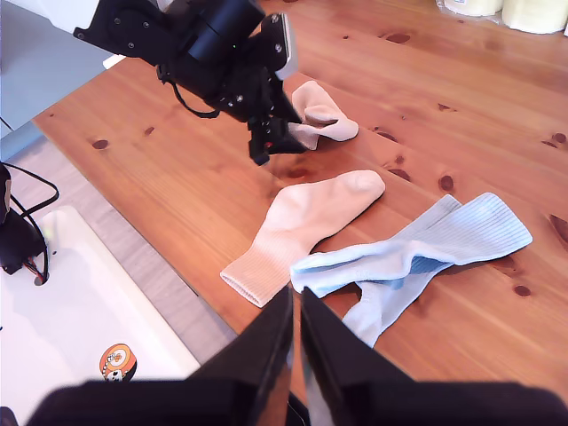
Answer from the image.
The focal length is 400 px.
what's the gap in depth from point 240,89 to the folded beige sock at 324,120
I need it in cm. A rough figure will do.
Roughly 12cm.
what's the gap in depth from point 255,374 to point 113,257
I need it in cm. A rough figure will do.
Roughly 43cm.
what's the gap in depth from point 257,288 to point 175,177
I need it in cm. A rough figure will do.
Roughly 14cm.
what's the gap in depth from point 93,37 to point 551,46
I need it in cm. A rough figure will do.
Roughly 24cm.
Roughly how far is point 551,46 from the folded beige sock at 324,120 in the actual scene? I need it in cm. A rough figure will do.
36cm or so.
